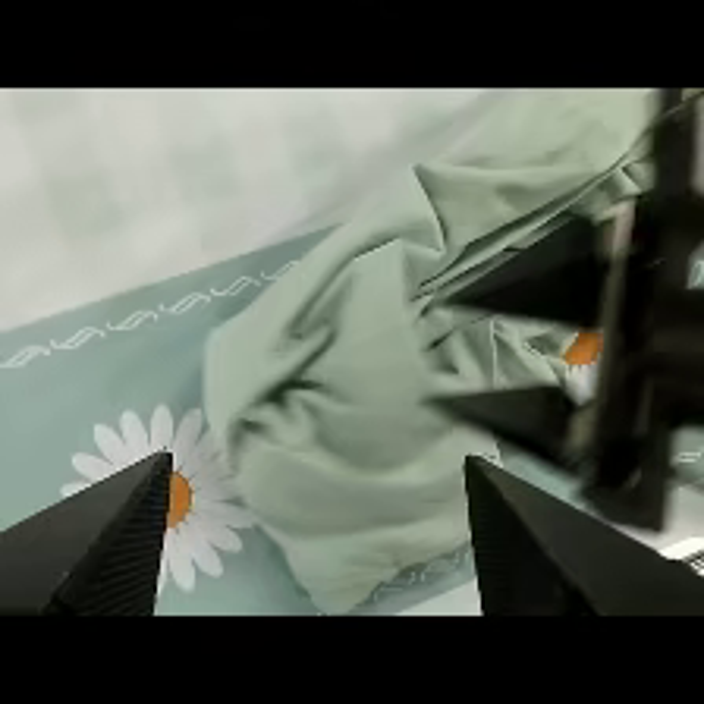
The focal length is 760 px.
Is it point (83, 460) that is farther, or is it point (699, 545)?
point (699, 545)

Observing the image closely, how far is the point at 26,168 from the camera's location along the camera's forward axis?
468 millimetres

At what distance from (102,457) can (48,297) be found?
0.343ft

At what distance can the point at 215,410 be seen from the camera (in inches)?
19.11

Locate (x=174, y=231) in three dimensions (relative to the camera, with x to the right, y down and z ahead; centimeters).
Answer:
(-9.9, -8.6, 48.7)

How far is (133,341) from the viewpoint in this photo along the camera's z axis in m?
0.478

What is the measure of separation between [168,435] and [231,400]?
45 mm

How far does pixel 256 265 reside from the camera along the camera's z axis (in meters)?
0.498

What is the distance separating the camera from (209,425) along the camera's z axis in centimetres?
48.5

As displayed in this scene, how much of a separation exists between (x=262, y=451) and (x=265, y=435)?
12mm

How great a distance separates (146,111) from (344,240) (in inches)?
6.02

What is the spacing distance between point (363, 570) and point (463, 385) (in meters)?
0.144

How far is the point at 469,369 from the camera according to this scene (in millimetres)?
531

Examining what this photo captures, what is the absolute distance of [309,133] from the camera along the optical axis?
0.512 metres

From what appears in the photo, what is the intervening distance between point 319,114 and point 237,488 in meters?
0.257

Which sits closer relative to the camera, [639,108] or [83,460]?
[83,460]

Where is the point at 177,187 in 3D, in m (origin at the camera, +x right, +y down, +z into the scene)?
(-0.097, -0.115, 0.489)

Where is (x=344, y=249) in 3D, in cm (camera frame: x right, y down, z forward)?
(1.1, -7.8, 51.2)

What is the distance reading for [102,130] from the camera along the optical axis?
47.9 centimetres

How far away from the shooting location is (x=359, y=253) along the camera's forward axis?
0.516 metres
